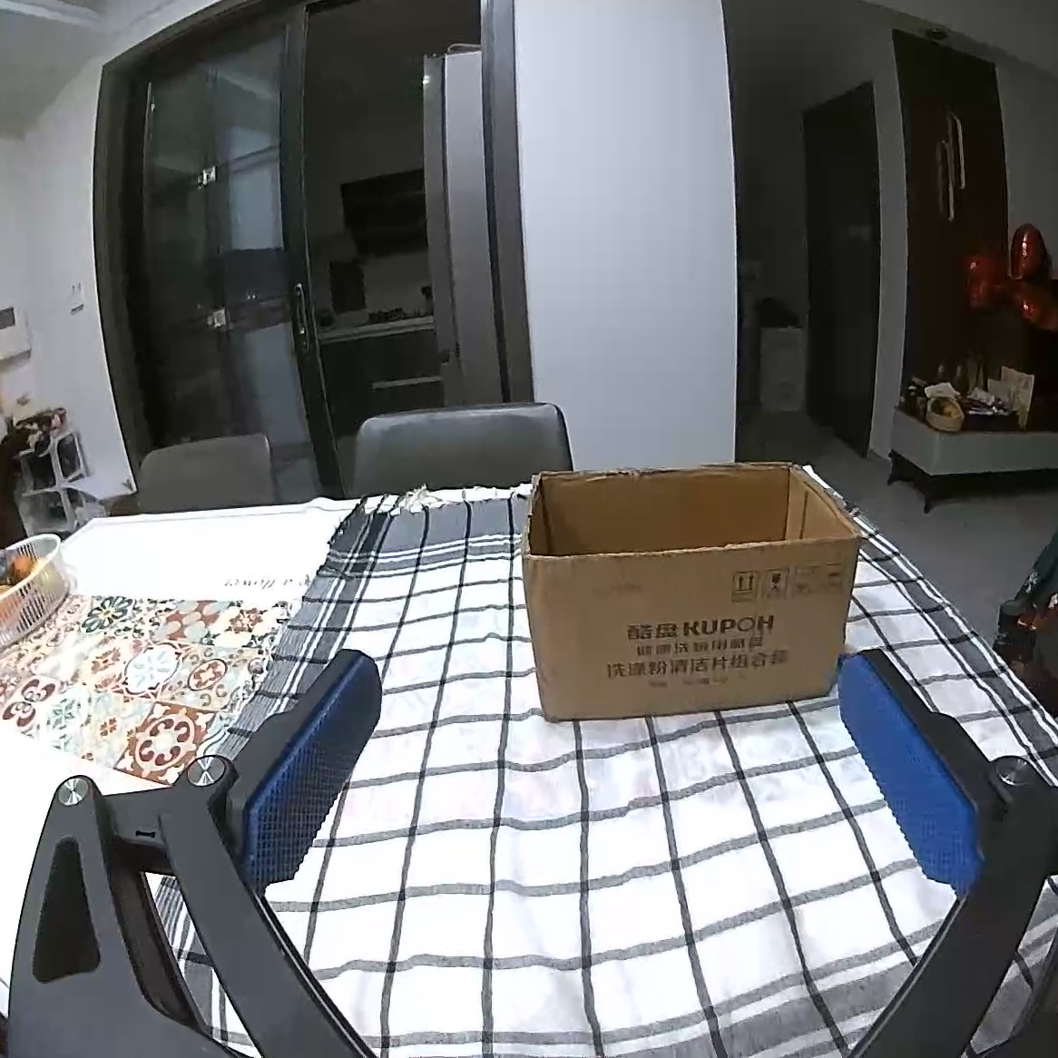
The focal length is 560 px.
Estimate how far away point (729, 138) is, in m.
1.304
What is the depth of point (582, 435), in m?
1.638
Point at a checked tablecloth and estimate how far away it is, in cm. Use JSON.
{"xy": [524, 830], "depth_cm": 31.8}
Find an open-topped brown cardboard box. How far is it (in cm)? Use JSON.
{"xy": [690, 604], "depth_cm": 36.6}
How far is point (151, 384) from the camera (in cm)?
151.6
